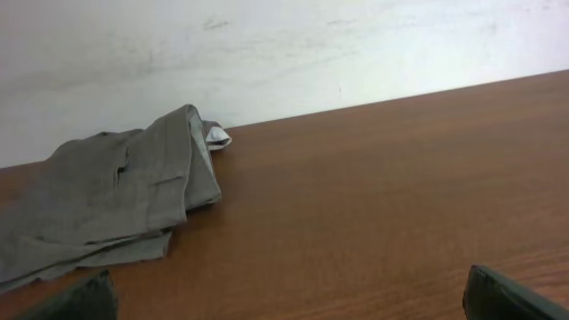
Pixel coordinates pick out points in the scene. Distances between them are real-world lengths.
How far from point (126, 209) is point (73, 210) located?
0.074 meters

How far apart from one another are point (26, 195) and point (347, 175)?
0.428 meters

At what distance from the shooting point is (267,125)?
618mm

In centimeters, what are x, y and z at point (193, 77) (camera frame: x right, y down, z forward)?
(-14.6, -13.3, 58.2)

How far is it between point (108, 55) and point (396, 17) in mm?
453

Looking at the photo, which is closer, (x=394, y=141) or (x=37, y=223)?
(x=37, y=223)

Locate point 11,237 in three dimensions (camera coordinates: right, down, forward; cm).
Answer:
(-28.6, 8.1, 38.1)

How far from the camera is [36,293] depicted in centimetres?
35.1

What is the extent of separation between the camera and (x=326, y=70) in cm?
59.7

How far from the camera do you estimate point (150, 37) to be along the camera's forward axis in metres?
0.548

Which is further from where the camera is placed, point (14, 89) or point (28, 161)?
point (28, 161)

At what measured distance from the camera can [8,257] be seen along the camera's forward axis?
1.194 ft

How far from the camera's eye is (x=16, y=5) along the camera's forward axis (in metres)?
0.512

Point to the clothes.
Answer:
[92,202]

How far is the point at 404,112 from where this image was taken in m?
0.579

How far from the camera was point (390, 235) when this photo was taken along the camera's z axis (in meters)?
0.349

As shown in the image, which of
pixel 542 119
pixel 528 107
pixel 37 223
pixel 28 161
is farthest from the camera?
pixel 28 161

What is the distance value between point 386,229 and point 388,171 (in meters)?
0.105
